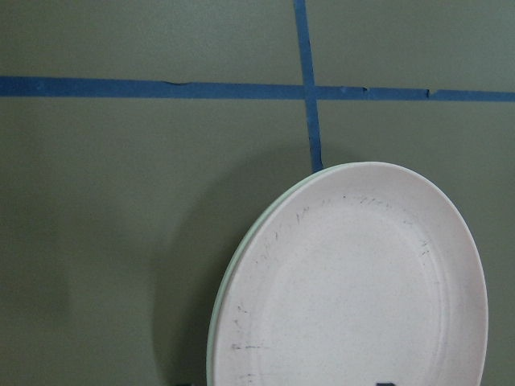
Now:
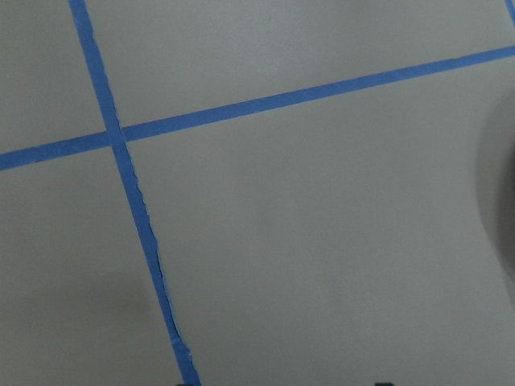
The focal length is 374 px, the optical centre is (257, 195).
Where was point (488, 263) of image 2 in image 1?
out of view
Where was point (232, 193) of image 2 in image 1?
out of view
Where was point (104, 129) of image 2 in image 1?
out of view
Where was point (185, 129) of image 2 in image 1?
out of view
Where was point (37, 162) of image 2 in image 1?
out of view
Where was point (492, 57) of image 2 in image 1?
[236, 95]
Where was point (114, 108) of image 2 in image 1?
out of view
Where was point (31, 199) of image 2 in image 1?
out of view
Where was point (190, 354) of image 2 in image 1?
out of view
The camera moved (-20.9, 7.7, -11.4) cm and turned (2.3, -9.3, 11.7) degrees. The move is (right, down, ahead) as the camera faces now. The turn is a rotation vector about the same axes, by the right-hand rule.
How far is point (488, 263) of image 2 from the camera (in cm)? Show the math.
Same point in image 1: out of view, so can't triangulate
Estimated depth ≈ 31.9 cm
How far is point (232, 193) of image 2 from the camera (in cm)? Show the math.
Same point in image 1: out of view, so can't triangulate
Estimated depth ≈ 26.4 cm
